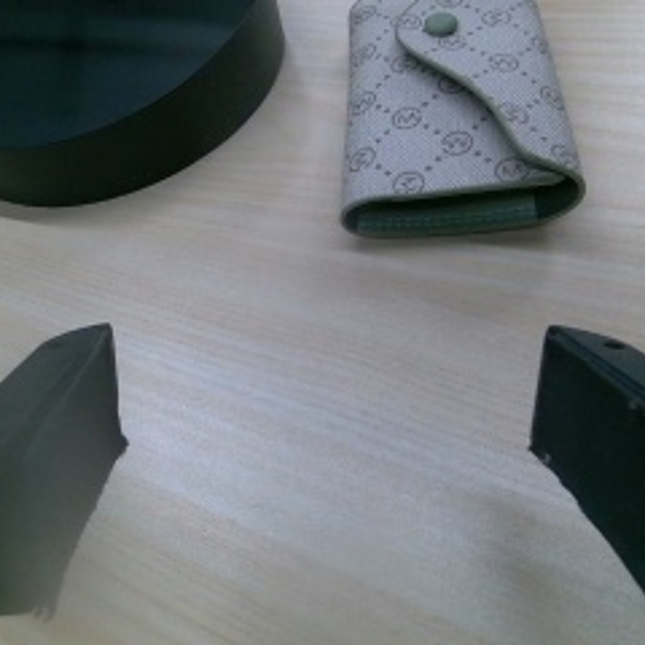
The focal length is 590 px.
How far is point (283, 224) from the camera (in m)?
0.189
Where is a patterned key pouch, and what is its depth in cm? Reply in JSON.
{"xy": [455, 114], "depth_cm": 16.7}
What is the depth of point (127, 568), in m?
0.141
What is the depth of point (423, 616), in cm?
12.2
